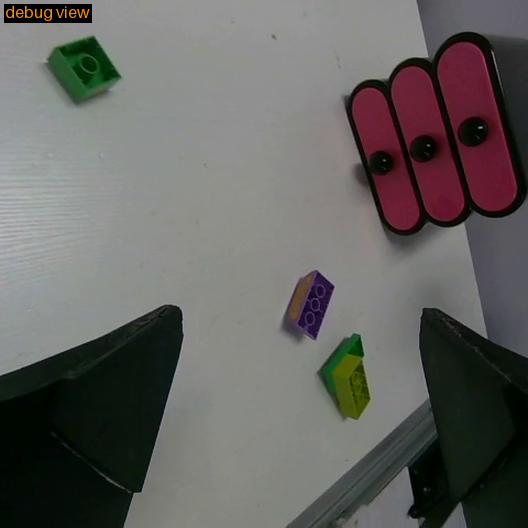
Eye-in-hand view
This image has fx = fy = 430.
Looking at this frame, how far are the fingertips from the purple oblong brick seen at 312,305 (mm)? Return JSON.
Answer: {"estimate_mm": 281}
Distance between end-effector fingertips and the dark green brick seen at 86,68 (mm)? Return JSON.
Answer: {"estimate_mm": 267}
